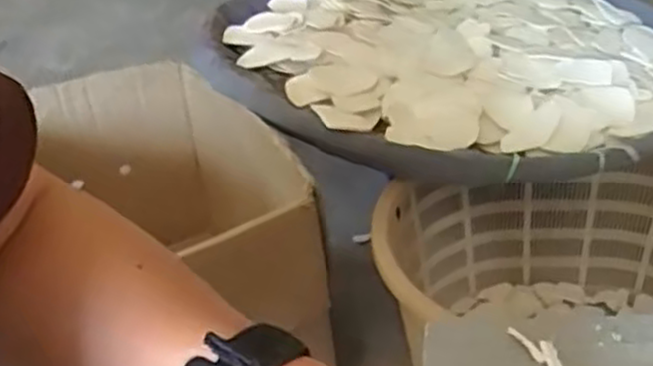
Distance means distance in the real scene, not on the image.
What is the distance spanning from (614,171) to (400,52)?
1.414ft

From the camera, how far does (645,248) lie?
1.180 m

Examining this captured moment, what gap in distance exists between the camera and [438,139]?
1.054 metres

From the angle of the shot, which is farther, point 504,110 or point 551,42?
point 551,42

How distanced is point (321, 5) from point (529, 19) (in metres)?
0.429

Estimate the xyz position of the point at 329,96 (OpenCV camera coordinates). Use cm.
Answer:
(0.9, -13.5, 115.8)

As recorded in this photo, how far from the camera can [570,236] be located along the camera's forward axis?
122.2 cm

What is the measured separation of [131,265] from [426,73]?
0.992 meters

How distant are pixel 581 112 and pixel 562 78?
8.8cm

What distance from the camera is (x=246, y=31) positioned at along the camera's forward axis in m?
1.398

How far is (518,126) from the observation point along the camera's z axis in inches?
43.32

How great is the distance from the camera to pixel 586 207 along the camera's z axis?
1.197 m

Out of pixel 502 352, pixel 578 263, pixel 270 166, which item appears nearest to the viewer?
pixel 502 352

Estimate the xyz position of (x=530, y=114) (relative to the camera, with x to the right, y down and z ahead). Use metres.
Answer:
(0.313, -0.106, 1.110)

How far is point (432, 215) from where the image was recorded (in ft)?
3.973

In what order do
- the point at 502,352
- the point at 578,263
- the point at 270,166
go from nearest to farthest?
the point at 502,352
the point at 270,166
the point at 578,263

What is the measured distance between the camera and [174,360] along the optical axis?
29.9 centimetres

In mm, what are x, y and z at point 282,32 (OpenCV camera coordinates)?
(-78, -280, 1398)

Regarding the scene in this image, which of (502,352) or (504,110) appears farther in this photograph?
(504,110)

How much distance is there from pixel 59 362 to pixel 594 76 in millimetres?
1005

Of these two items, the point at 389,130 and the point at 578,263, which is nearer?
the point at 389,130

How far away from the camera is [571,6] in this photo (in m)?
1.478

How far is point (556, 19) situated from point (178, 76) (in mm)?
723
